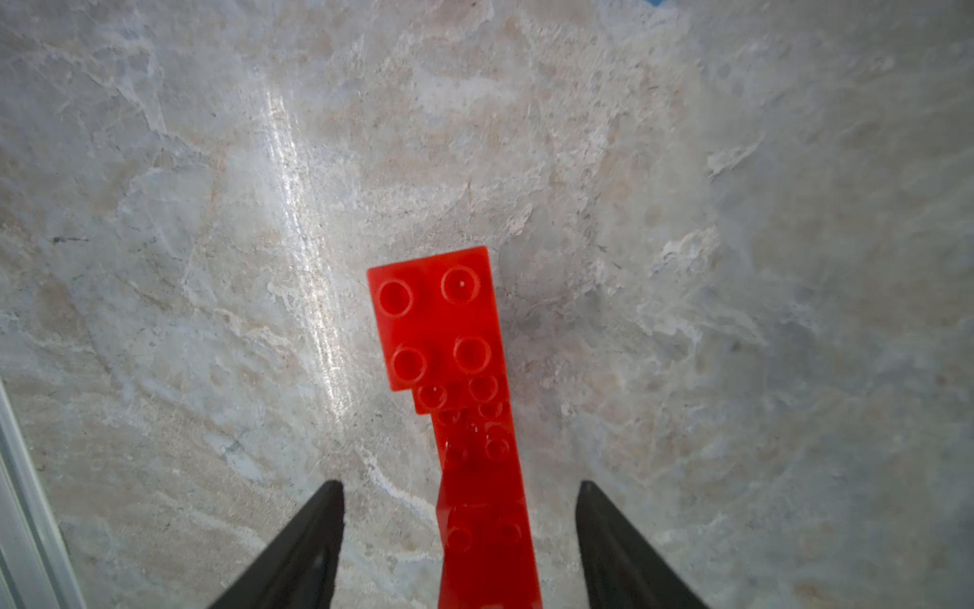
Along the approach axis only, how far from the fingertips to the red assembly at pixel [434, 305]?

That'd be 1.3 centimetres.

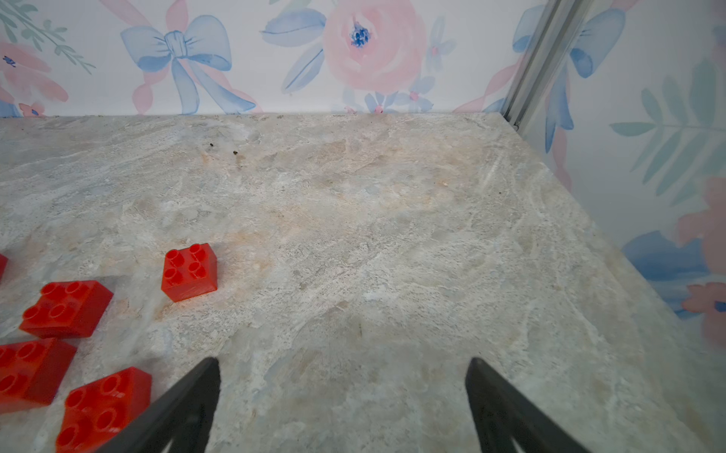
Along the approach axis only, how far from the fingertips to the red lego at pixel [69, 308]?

That'd be 6.4 centimetres.

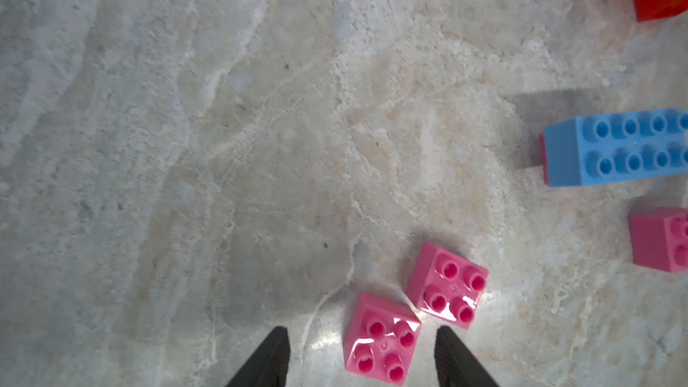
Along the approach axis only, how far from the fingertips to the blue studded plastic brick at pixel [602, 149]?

That'd be 5.8 centimetres.

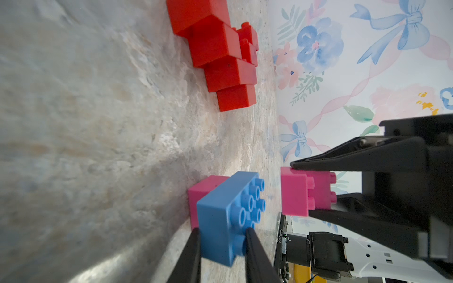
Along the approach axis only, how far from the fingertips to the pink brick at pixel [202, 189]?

That'd be 2.3 centimetres.

